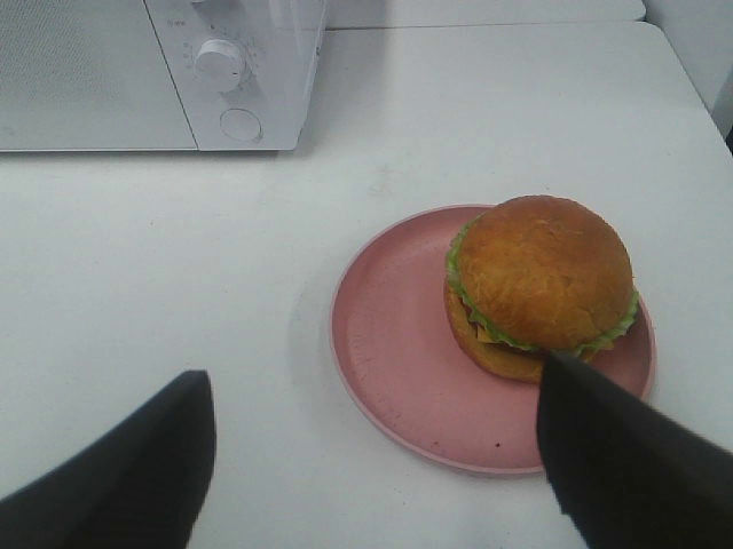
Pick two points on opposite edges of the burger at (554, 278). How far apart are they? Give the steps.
Real span ≈ 12.0 cm
Edges: (449, 322), (626, 249)
Span in the image = √((626 - 449)² + (322 - 249)²) = 191 px
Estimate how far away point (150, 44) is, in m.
0.455
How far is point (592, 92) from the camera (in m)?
0.593
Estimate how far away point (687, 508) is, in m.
0.069
